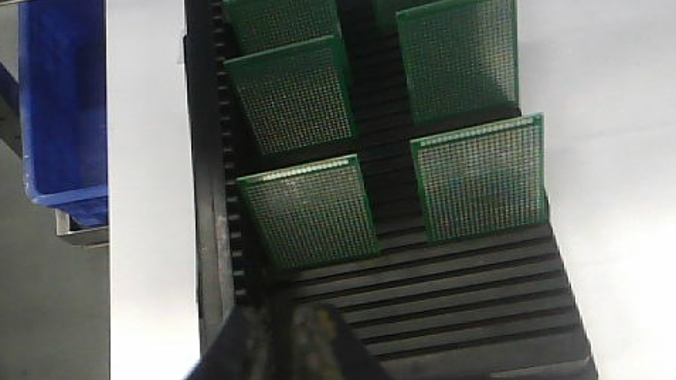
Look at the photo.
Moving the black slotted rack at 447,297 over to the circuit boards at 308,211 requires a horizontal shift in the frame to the left.
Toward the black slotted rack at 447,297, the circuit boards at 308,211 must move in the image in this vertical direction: down.
